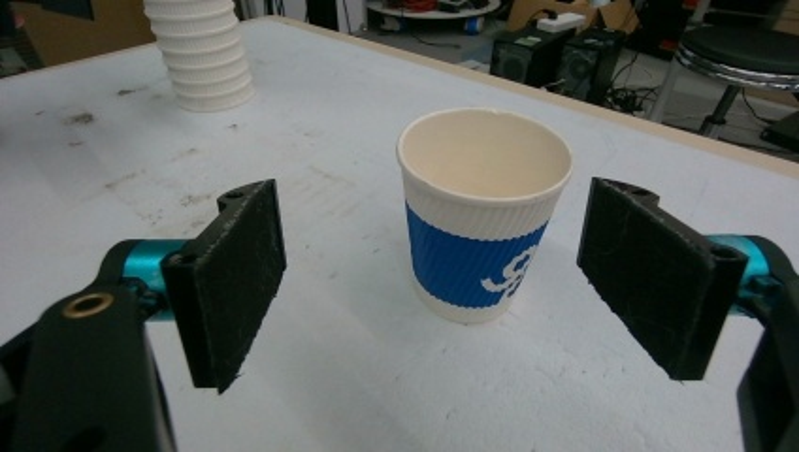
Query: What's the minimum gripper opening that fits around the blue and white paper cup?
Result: Maybe 6.4 cm.
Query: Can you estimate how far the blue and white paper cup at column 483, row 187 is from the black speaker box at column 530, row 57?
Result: Approximately 142.9 cm.
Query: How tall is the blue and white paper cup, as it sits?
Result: It's 8.9 cm tall.
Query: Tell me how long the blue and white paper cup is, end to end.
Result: 10.5 cm.
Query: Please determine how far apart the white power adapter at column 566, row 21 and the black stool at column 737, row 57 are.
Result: They're about 83.5 cm apart.
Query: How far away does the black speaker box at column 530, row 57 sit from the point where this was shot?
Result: The camera is 145.5 cm from the black speaker box at column 530, row 57.
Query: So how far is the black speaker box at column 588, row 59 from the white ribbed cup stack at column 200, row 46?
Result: ~149.4 cm
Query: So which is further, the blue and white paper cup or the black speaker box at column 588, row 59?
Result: The black speaker box is the farther one.
